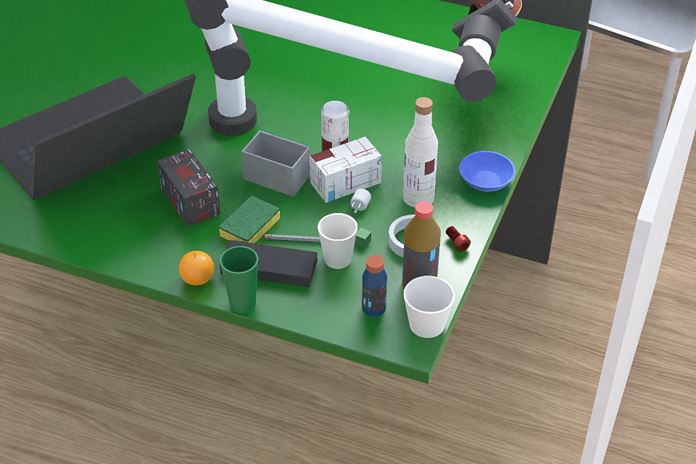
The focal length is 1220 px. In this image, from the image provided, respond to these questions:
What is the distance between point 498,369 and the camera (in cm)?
300.1

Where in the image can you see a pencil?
(291,238)

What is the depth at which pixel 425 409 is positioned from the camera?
2912 millimetres

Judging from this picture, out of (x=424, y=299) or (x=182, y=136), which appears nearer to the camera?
(x=424, y=299)

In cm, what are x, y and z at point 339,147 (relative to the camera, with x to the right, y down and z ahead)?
(-1.6, -16.2, 234.2)

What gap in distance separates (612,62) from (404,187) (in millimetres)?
1804

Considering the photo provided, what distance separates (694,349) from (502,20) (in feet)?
3.66

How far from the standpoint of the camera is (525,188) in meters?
3.10

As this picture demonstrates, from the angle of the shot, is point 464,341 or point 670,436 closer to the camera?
point 670,436

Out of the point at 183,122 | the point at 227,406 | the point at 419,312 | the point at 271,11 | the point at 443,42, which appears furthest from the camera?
the point at 227,406

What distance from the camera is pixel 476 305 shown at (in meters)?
3.15

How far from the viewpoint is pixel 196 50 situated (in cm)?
268.2

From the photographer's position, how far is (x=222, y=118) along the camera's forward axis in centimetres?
245.9

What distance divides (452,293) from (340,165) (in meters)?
0.38

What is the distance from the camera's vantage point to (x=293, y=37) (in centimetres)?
229.3

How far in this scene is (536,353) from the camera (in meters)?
3.04

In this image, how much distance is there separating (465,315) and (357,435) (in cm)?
46.5

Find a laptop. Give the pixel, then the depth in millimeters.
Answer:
[91, 135], 2246 millimeters

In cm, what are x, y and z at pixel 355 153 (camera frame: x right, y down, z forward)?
(1.5, -15.0, 233.0)
